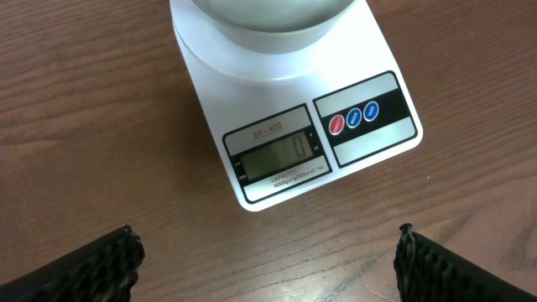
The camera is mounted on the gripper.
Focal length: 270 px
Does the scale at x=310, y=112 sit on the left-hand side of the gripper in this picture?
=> No
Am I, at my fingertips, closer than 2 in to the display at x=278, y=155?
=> No
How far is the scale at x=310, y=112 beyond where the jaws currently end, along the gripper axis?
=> 13 cm
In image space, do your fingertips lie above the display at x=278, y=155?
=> No
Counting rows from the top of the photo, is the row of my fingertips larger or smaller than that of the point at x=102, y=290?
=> Smaller
